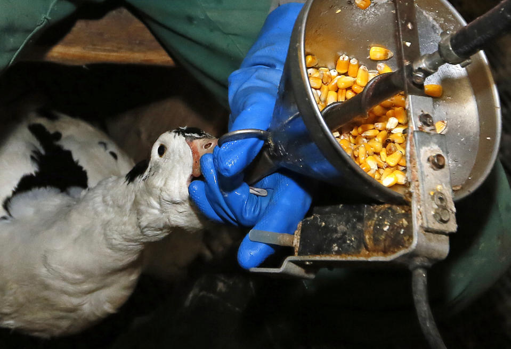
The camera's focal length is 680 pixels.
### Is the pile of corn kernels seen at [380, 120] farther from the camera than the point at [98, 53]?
nope

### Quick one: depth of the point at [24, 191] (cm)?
83.1 centimeters

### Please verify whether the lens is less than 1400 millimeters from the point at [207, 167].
yep

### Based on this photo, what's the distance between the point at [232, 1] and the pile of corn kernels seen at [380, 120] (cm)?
26.4 centimeters

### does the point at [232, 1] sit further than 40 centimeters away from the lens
yep

